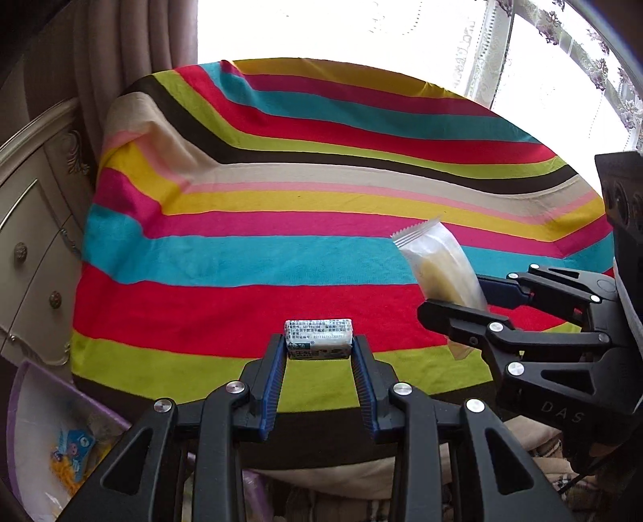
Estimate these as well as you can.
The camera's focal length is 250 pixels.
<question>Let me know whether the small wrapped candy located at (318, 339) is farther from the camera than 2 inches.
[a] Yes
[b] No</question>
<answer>a</answer>
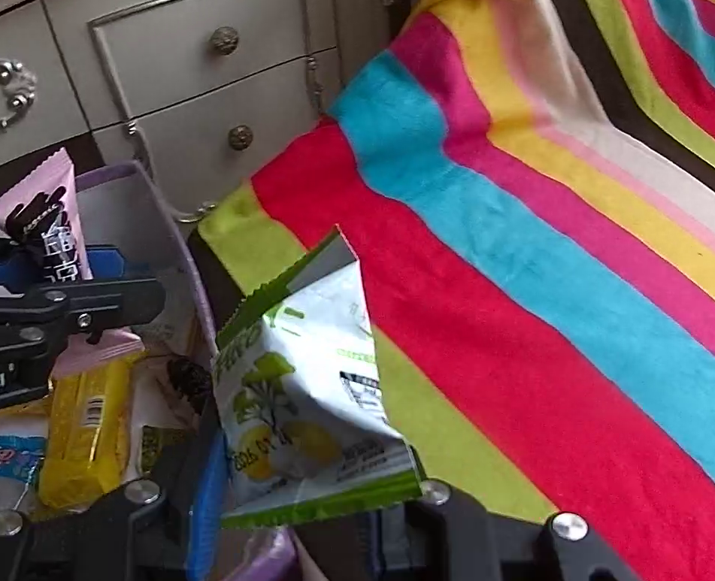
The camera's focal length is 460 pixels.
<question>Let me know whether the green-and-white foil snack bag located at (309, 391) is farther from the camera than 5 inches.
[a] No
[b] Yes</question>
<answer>a</answer>
